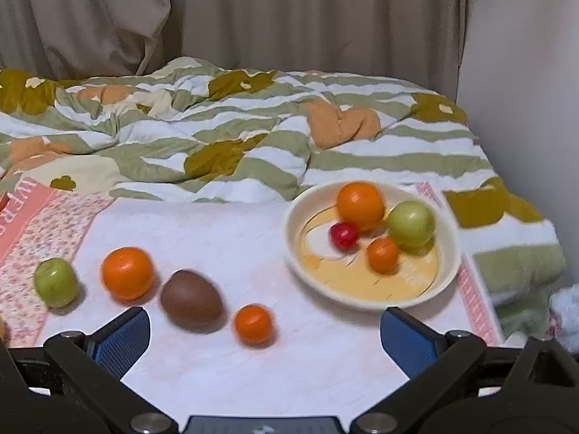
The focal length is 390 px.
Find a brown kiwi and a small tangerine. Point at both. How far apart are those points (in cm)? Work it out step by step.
Brown kiwi: at (190, 299), depth ≈ 34.5 cm
Small tangerine: at (253, 324), depth ≈ 33.1 cm
Difference in the image plane ≈ 6.1 cm
Depth difference = 34.5 - 33.1 = 1.4 cm
Total distance = sqrt(difference in the image plane^2 + depth difference^2) = sqrt(6.1^2 + 1.4^2) = 6.3 cm
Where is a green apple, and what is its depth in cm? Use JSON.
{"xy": [56, 282], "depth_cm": 35.4}
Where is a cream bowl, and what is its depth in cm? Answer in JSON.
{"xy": [448, 272], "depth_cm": 36.0}
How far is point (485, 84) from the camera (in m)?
1.074
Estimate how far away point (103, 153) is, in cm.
98.8
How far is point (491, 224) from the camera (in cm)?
57.6
